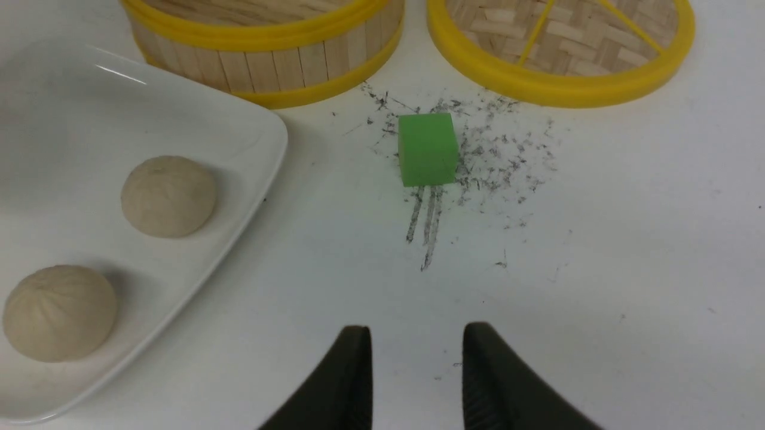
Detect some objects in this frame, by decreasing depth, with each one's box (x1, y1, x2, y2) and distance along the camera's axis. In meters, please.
1. bamboo steamer basket: [428, 0, 695, 108], 0.408 m
2. white tray: [0, 41, 287, 424], 0.390 m
3. bamboo steamer basket: [121, 0, 404, 109], 0.367 m
4. green block: [398, 113, 458, 187], 0.340 m

